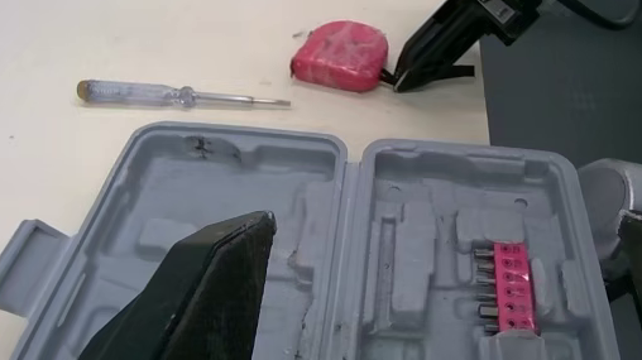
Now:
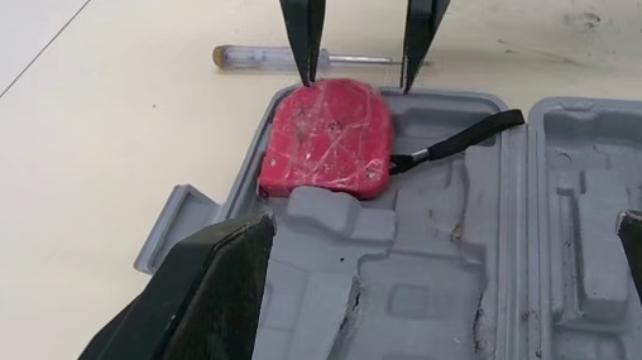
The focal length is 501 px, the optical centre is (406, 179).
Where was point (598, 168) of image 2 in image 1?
[418, 200]
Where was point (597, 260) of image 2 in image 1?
[404, 278]
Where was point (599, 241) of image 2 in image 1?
[408, 262]
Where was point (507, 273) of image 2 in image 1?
[329, 292]
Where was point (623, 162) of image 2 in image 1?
[439, 194]
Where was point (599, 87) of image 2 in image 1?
[433, 128]
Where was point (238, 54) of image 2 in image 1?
[103, 89]
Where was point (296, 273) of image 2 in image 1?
hidden
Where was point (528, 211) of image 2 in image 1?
[352, 238]
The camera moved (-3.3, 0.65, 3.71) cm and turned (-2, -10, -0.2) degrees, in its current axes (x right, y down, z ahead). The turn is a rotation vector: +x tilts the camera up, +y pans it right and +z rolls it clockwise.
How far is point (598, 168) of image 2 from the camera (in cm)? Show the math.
Same point in image 1: (418, 200)
Lens distortion: small
With the camera's turn undone = (418, 200) rotated by (2, 10, 0.2) degrees = (507, 183)
Shift in x = 507 - 598 = -91 px
Pixels from centre = 507 - 406 = 101 px
Depth = (focal length * move right - pixels from centre * move ahead) / shift = (501 * (-3.3) - 101 * 3.71) / (-91) = (-1653.3 - 374.71) / (-91) = -2028.01 / (-91) = 22.3 cm
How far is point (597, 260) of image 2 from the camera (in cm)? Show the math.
Same point in image 1: (404, 278)
Lens distortion: small
With the camera's turn undone = (404, 278) rotated by (2, 10, 0.2) degrees = (492, 261)
Shift in x = 492 - 597 = -105 px
Pixels from centre = 492 - 406 = 86 px
Depth = (focal length * move right - pixels from centre * move ahead) / shift = (501 * (-3.3) - 86 * 3.71) / (-105) = (-1653.3 - 319.06) / (-105) = -1972.36 / (-105) = 18.8 cm
